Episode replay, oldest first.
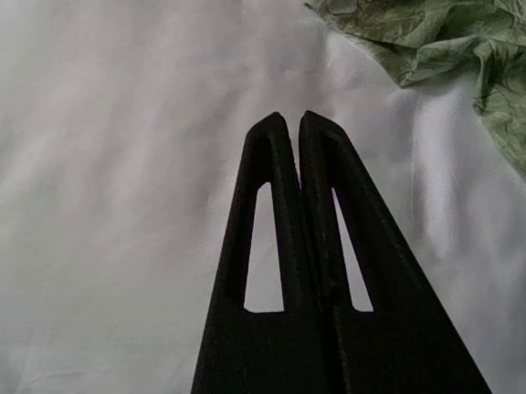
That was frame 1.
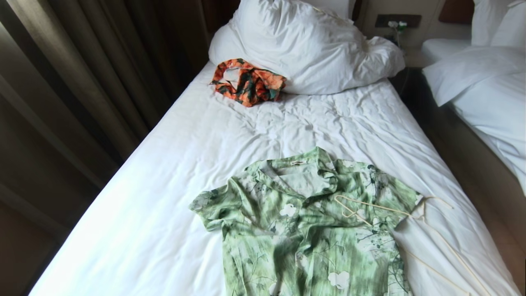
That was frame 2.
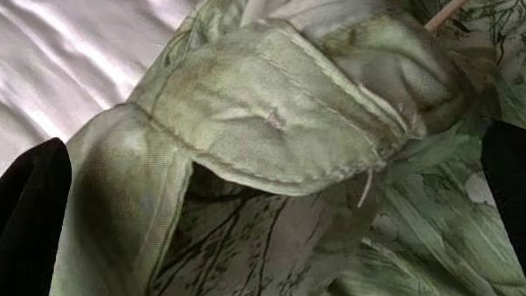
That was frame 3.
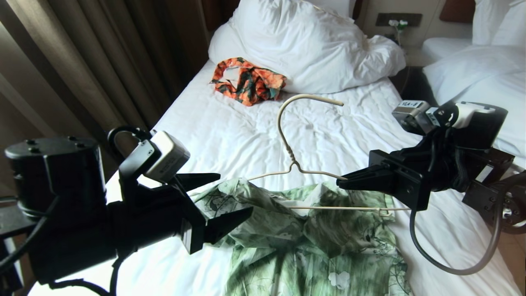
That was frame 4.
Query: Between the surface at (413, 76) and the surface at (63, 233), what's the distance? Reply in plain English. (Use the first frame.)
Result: Around 26.3 cm.
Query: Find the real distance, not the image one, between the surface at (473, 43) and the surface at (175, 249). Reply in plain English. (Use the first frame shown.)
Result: Around 25.1 cm.
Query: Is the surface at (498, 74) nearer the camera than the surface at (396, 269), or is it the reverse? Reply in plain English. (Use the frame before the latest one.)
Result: The surface at (396, 269) is closer to the camera.
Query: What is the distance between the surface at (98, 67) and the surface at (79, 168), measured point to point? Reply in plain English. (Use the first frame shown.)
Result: Estimated: 8.2 cm.
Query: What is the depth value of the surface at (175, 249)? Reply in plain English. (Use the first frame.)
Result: About 34.4 cm from the camera.
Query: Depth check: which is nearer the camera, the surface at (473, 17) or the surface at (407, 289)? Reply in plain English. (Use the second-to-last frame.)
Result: The surface at (407, 289) is nearer the lens.
